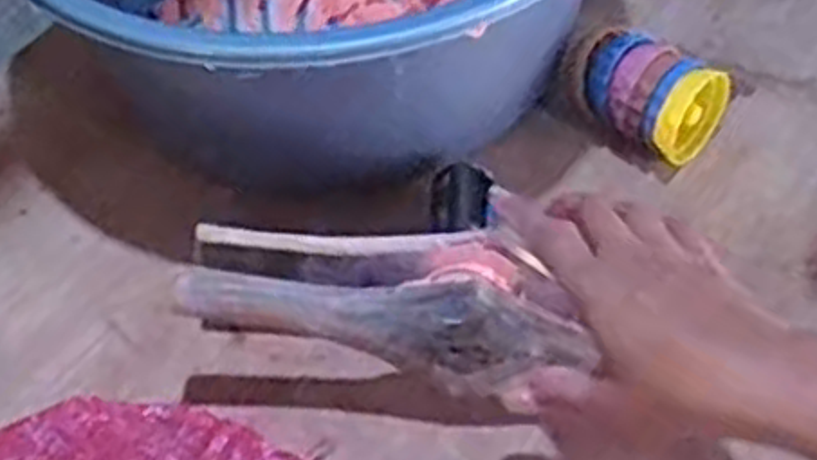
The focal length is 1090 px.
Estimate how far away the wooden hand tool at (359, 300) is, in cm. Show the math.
Opposite edges: (176, 305), (574, 316)
True size across the line of sight ≈ 20.7 cm
Size in pixels = √((574 - 176)² + (316 - 305)²) = 398 px
Distance = focal length · true size / size in pixels = 1090 · 20.7 / 398 = 56.7 cm
